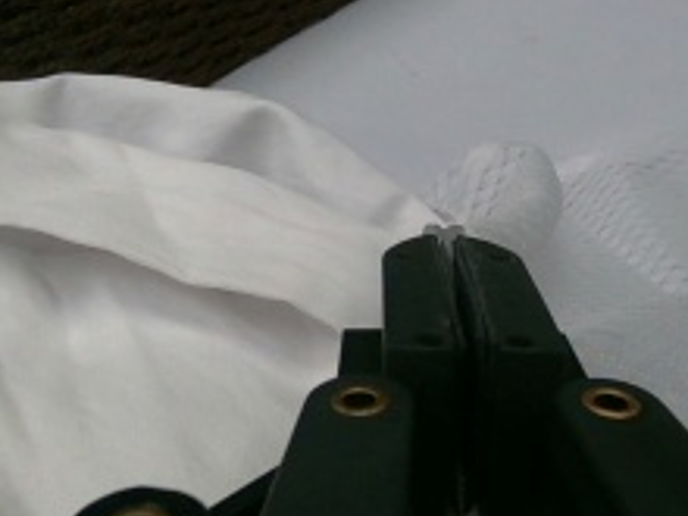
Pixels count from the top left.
The z-distance from the camera to point column 652, row 311 is 22.3 cm.
The z-distance from the camera to point column 558, row 420 is 6.8 cm.
The z-distance from the camera to point column 627, row 67 is 33.7 cm.
